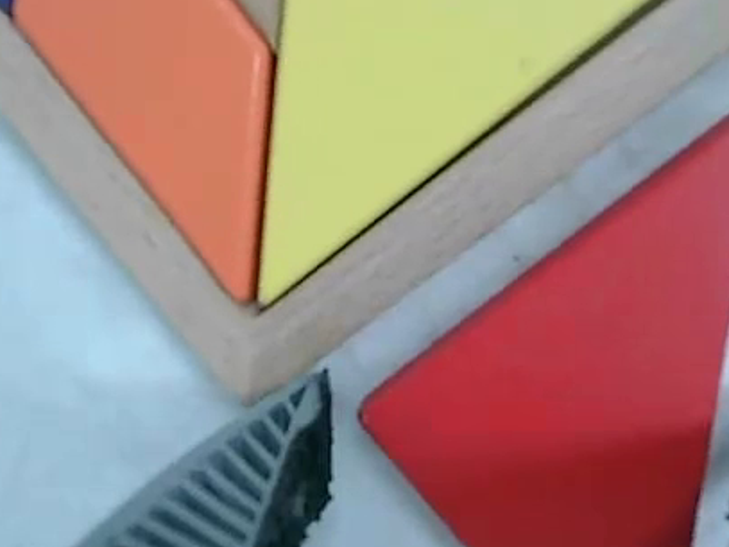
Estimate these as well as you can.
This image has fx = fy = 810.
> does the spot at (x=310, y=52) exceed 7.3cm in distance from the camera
Yes.
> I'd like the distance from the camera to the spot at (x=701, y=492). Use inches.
4.6in.
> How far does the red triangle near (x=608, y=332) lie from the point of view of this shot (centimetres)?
11.4cm.
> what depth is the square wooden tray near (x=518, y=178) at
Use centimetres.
11.0cm.
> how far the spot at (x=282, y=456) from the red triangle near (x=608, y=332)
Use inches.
1.9in.
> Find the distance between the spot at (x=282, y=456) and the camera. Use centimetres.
10.3cm.
